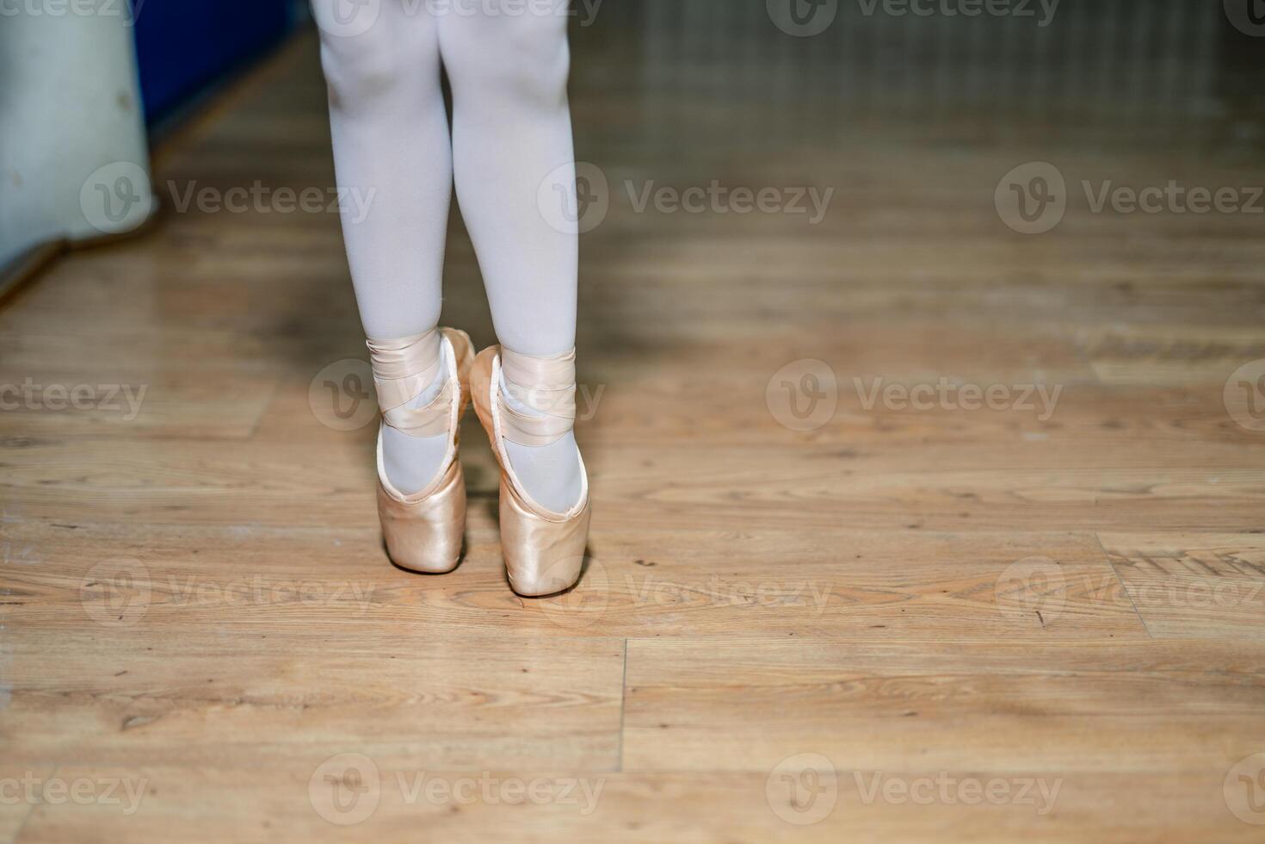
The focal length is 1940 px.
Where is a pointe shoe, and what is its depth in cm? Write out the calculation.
Position in the image: (521, 518)
Opposite edges: (516, 356), (549, 593)
Apparent size = √((549 - 516)² + (593 - 356)²) = 239 px
Actual size ≈ 19.0 cm
Depth = focal length · actual size / apparent size = 1940 · 19.0 / 239 = 154.2 cm
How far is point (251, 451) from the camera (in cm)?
180.8
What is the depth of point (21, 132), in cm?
225.2
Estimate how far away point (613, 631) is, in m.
1.53
